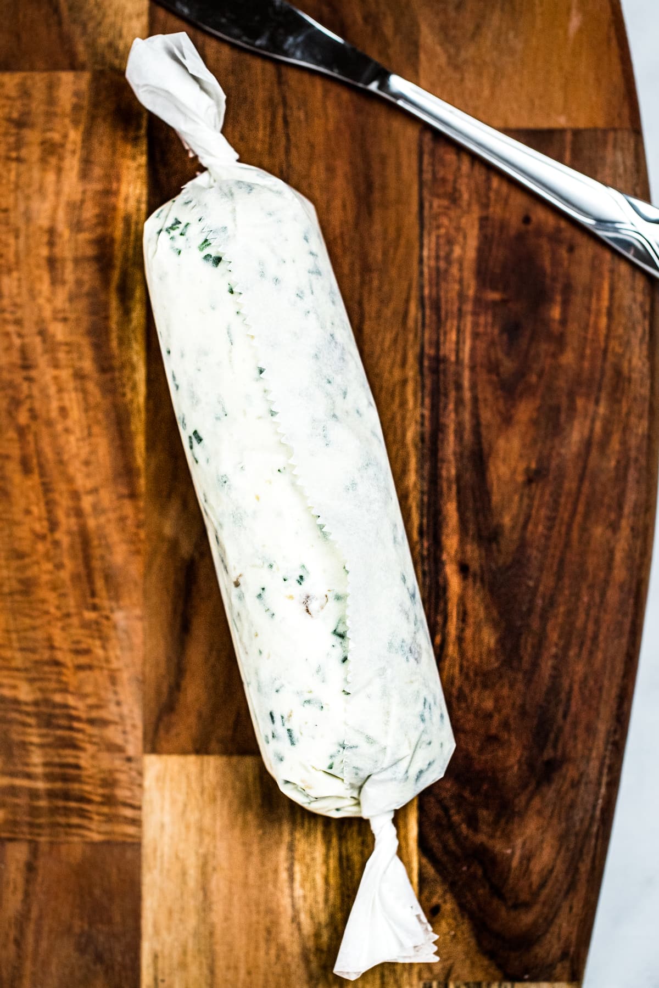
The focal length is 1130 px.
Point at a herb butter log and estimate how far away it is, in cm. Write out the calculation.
Pixel: (292, 497)
Opposite edges: (182, 34), (410, 960)
Apparent size = √((410 - 182)² + (960 - 34)²) = 954 px
Physical size ≈ 23.0 cm
Distance from the camera = focal length · physical size / apparent size = 1130 · 23.0 / 954 = 27.2 cm
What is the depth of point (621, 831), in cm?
30.6
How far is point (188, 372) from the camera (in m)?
0.276
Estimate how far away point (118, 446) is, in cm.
30.2
